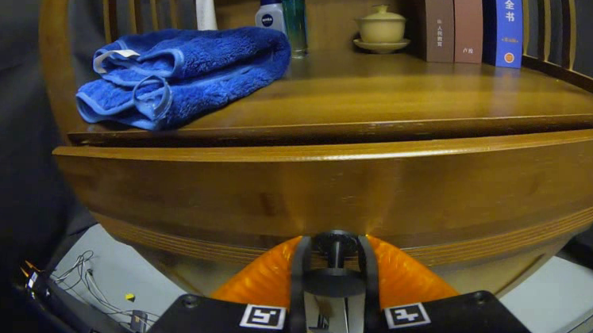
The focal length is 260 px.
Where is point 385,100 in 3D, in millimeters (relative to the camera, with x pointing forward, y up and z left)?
(150, 47, -55)

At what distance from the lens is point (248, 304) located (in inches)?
3.01

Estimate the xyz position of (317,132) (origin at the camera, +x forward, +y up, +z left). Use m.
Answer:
(0.131, 0.020, -0.010)

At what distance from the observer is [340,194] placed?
11.6 centimetres

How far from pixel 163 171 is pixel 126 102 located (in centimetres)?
7.5

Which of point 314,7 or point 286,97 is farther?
point 314,7

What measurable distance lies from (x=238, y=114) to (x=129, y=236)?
0.145m

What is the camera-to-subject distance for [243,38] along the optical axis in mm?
200

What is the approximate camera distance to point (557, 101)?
0.111 m

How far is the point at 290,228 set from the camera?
13.3 centimetres

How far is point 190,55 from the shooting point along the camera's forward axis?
0.157m

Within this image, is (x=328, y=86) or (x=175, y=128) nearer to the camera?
(x=175, y=128)

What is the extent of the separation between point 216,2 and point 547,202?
22.38 inches

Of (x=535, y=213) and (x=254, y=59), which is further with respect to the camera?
(x=254, y=59)

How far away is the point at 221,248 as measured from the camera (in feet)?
0.500

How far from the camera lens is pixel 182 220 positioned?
148mm

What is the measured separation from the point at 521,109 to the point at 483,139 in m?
0.057

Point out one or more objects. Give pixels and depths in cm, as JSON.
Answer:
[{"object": "saucer", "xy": [381, 48], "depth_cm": 31.0}, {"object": "teal bottle", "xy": [294, 15], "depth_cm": 31.8}, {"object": "small dark knob", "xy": [335, 245], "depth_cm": 12.4}]
